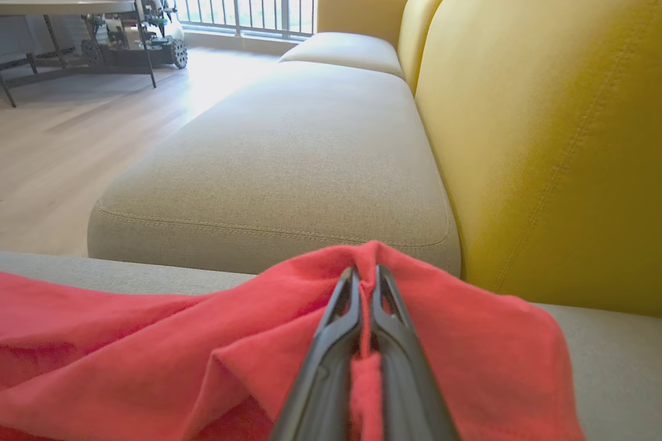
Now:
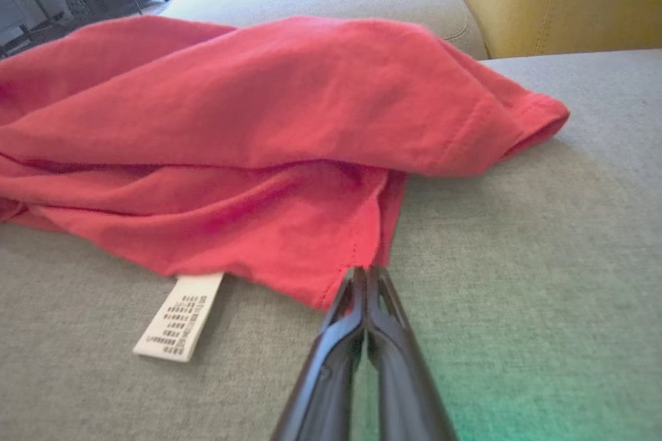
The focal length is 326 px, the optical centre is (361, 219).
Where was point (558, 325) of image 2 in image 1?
out of view
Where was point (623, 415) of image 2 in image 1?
out of view
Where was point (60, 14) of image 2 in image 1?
[71, 49]
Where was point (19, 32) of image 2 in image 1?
[22, 57]
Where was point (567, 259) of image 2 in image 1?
out of view
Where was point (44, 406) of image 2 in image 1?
out of view
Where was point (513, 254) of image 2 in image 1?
out of view
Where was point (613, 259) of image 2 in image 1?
out of view
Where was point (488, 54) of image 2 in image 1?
[465, 259]
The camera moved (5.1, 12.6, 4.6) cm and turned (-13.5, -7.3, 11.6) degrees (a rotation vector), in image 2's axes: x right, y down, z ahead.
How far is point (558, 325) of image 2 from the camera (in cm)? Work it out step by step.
Match in image 1: out of view, so can't triangulate
Estimated depth ≈ 12.5 cm
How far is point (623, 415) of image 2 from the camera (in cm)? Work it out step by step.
Match in image 1: out of view, so can't triangulate
Estimated depth ≈ 10.4 cm
